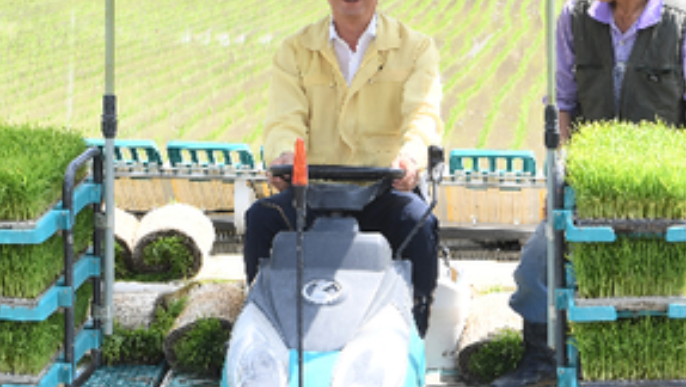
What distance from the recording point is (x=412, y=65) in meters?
5.01

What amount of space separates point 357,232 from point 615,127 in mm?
840

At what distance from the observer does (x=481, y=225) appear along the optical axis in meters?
6.90

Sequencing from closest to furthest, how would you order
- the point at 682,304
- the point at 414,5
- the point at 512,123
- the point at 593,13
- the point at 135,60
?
1. the point at 682,304
2. the point at 593,13
3. the point at 512,123
4. the point at 135,60
5. the point at 414,5

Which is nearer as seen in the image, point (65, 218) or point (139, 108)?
point (65, 218)

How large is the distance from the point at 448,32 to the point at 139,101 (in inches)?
325

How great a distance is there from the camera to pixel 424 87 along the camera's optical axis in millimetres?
4971

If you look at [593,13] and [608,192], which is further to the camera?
[593,13]

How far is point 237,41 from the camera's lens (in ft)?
64.5

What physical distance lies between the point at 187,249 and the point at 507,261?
151 cm

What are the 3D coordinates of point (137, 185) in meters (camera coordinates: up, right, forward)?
(0.04, -0.95, 6.98)

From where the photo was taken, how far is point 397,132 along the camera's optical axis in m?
5.08

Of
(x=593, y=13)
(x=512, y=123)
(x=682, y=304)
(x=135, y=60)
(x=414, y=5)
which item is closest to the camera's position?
(x=682, y=304)

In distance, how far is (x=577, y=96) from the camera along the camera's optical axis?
5162mm

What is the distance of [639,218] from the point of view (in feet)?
13.4

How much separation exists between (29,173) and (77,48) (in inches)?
569

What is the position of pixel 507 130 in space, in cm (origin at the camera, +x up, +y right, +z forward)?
(57, 149, 1363)

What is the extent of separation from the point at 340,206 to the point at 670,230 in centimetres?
103

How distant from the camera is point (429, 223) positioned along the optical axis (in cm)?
481

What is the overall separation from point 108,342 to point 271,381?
4.04 feet

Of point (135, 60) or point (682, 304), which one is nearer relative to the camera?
point (682, 304)

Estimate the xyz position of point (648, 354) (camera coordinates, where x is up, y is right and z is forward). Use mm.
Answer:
(-452, 858, 4203)

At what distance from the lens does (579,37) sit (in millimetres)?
4998
